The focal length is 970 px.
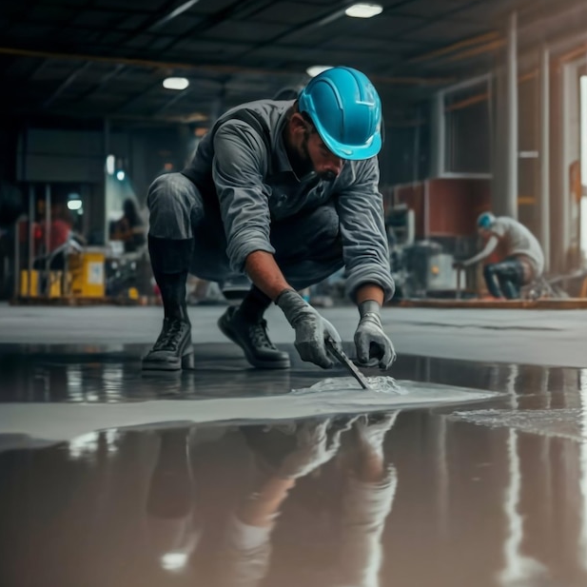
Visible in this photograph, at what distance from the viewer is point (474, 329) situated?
451cm

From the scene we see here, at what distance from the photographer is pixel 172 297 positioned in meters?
2.33

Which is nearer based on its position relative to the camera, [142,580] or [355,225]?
[142,580]

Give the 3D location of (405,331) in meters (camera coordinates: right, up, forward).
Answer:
(0.52, -0.18, 4.48)

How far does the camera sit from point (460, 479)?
1067 millimetres

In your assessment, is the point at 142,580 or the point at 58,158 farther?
the point at 58,158

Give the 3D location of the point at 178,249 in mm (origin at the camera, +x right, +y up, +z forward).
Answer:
(-277, 105, 2329)

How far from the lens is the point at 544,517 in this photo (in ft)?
2.88

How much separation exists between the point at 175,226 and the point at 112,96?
358 inches

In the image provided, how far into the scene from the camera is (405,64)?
31.1ft

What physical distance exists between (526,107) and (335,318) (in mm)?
3167

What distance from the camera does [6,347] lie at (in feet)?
10.6

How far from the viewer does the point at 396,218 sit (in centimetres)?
1009

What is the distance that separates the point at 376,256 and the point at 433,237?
305 inches

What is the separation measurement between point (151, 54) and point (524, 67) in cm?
355

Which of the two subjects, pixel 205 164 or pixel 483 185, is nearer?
pixel 205 164

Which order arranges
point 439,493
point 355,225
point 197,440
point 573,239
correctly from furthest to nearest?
point 573,239, point 355,225, point 197,440, point 439,493

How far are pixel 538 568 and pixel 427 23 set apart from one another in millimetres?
8079

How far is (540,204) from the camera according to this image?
26.7 feet

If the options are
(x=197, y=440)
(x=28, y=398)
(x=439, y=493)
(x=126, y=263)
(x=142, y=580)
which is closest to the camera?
(x=142, y=580)

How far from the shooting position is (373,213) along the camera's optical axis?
224cm

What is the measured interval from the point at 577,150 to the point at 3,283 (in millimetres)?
7200

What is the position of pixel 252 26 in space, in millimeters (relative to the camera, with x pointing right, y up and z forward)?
(-358, 2342, 8488)
